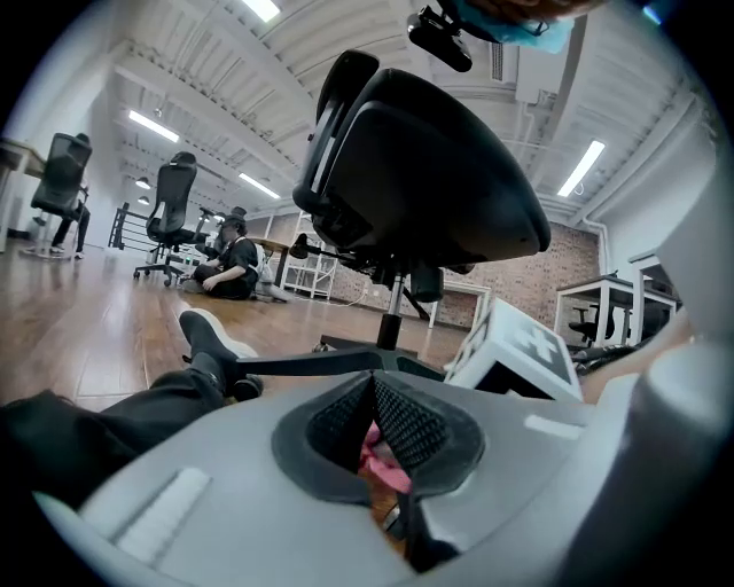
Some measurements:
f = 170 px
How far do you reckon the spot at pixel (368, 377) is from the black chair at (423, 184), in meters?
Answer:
They're about 0.23 m apart.
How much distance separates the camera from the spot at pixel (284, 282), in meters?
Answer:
It's about 3.86 m away.
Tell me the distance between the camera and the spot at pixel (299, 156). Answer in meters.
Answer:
3.01 m, roughly.
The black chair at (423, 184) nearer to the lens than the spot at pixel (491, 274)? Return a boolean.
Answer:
True
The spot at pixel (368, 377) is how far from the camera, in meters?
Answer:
It's roughly 0.10 m from the lens.
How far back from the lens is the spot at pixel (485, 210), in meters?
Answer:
Approximately 0.20 m.
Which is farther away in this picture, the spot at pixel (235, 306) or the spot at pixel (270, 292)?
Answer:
The spot at pixel (270, 292) lies farther out.
